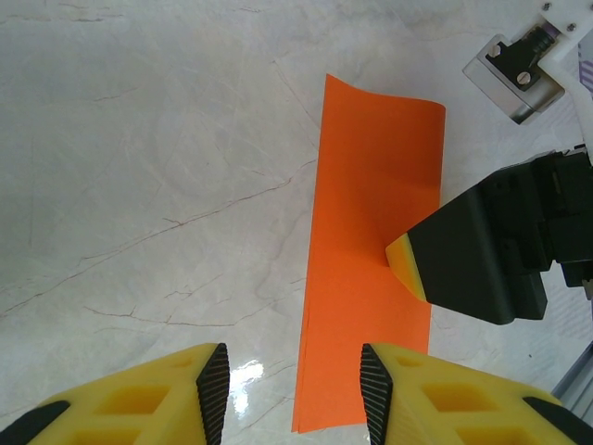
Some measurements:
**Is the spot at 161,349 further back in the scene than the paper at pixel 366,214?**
no

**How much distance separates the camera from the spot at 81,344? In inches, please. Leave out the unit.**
5.0

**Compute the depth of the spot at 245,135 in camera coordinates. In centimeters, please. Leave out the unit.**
16.8

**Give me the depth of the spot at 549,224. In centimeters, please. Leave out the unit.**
14.7

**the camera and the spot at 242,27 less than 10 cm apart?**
no

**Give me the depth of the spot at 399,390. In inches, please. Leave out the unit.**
2.5

